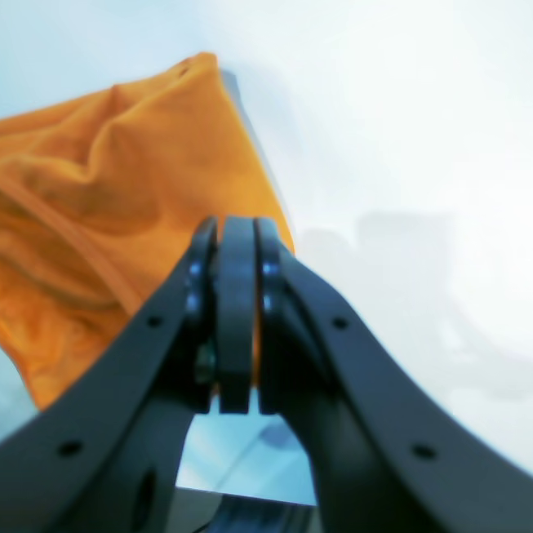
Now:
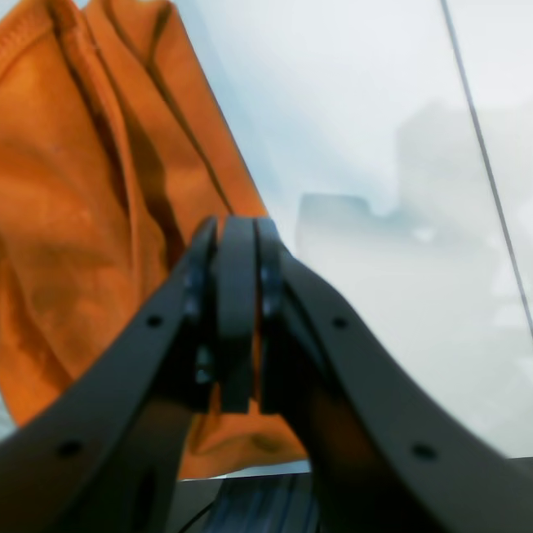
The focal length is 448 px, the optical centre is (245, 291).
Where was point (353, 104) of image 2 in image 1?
[510, 219]
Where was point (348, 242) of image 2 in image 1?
[460, 320]
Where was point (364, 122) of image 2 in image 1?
[513, 235]
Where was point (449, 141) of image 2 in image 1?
out of view
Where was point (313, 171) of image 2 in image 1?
[456, 257]
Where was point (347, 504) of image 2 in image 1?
on the gripper
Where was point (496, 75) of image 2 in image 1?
out of view
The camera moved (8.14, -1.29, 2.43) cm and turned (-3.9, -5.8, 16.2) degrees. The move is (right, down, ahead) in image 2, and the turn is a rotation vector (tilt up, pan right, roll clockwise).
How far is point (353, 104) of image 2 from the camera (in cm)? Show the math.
Match in image 1: (510, 219)
Lens distortion: small
With the camera's turn undone = (510, 219) rotated by (3.9, 5.8, -16.2) degrees = (542, 97)
Parallax in x = 542 − 353 = 189 px
Pixels from centre = 542 − 245 = 297 px
Depth = (focal length × move right − pixels from centre × move ahead) / parallax = (448 × 8.14 − 297 × 2.43) / 189 = (3646.72 − 721.71) / 189 = 2925.01 / 189 = 15.5 cm
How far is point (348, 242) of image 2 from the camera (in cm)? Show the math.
Match in image 1: (460, 320)
Lens distortion: small
With the camera's turn undone = (460, 320) rotated by (3.9, 5.8, -16.2) degrees = (514, 219)
Parallax in x = 514 − 348 = 166 px
Pixels from centre = 514 − 245 = 269 px
Depth = (focal length × move right − pixels from centre × move ahead) / parallax = (448 × 8.14 − 269 × 2.43) / 166 = (3646.72 − 653.67) / 166 = 2993.05 / 166 = 18.0 cm
